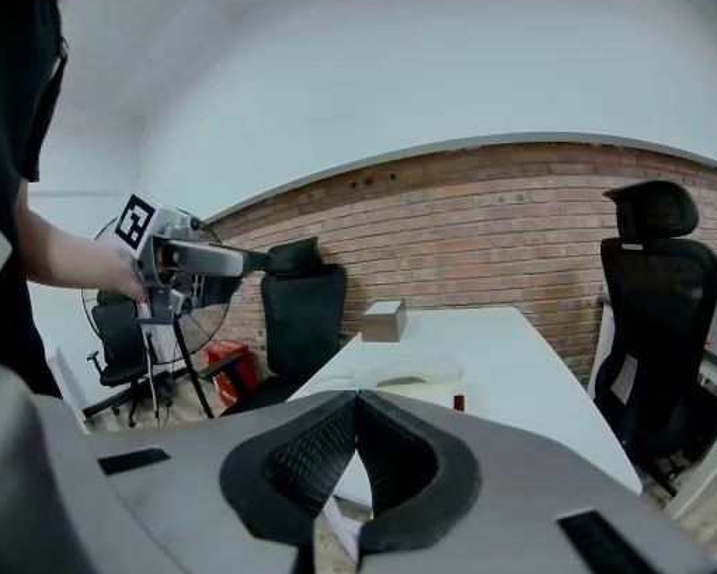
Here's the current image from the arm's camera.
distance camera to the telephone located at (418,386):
13 inches
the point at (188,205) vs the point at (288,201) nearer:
the point at (288,201)
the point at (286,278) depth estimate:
42 inches
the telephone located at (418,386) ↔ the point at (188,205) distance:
75 inches
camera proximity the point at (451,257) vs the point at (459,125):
the point at (459,125)
